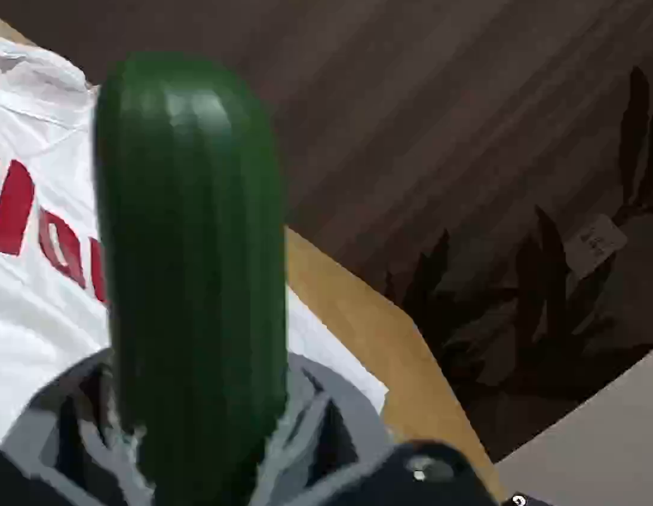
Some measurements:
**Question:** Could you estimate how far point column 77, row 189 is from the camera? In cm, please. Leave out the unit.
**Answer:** 33.3

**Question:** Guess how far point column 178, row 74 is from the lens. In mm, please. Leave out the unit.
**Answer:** 80

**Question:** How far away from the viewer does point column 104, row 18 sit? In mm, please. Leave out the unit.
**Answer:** 972

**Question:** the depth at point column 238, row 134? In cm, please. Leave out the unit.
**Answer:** 8.3

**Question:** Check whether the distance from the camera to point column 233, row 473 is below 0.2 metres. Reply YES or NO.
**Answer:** YES

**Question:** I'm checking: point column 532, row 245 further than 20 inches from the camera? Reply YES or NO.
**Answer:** YES

